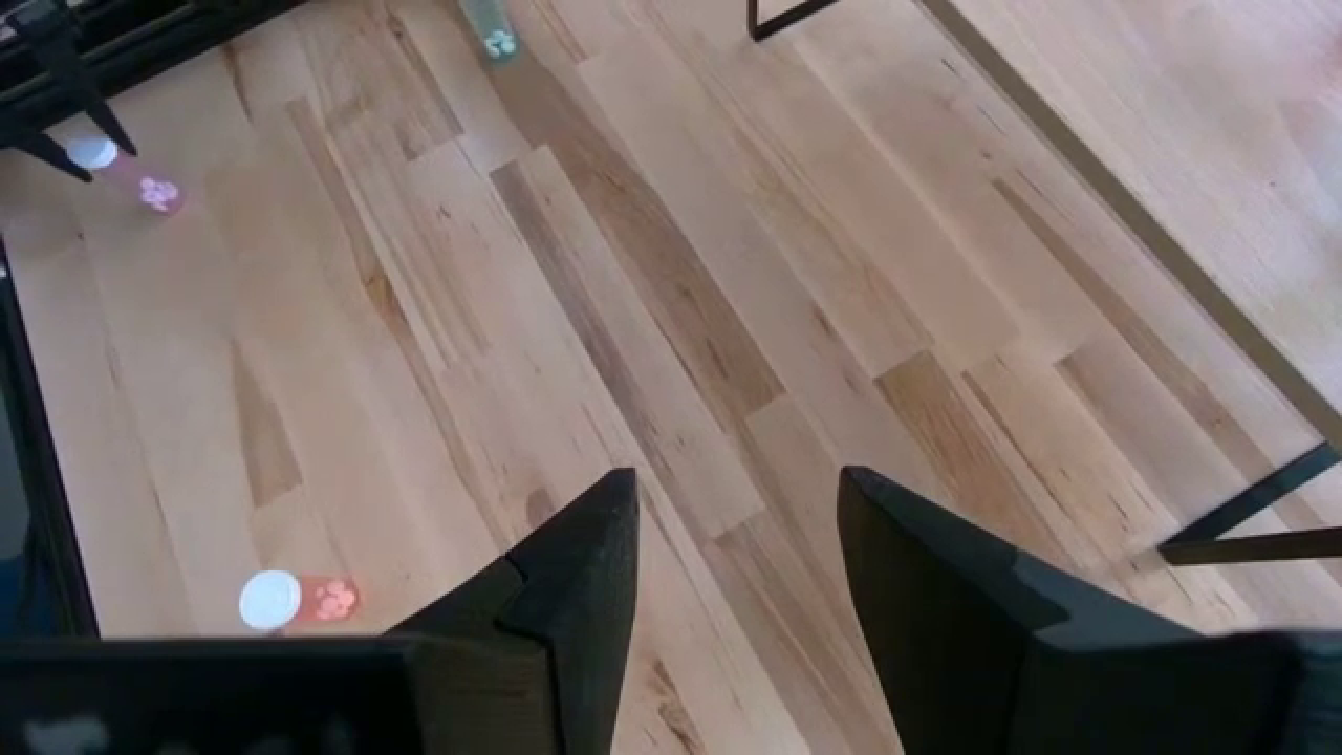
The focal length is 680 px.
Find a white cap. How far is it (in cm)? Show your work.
Position in the image: (273, 590)
Edges: (240, 600), (300, 600)
Apparent span = 300 - 240 = 60 px
Actual span: about 2.9 cm
Distance from the camera = focal length * actual span / apparent span = 680 * 2.9 / 60 = 32.9 cm
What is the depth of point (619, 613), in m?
0.09
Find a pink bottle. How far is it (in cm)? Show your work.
Position in the image: (95, 154)
Edges: (74, 140), (179, 206)
Apparent span = sqrt((179 - 74)^2 + (206 - 140)^2) = 124 px
Actual span: about 7.5 cm
Distance from the camera = focal length * actual span / apparent span = 680 * 7.5 / 124 = 41.1 cm
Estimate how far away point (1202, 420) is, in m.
0.36
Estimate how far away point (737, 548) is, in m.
0.36
